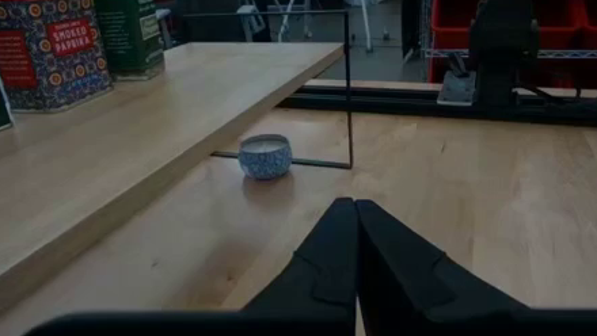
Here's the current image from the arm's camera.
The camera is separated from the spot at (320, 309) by 6 centimeters.
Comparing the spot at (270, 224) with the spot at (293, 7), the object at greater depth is the spot at (293, 7).
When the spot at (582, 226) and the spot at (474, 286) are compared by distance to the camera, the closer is the spot at (474, 286).
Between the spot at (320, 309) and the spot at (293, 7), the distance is 494 centimeters.
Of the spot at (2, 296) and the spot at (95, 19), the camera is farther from the spot at (95, 19).
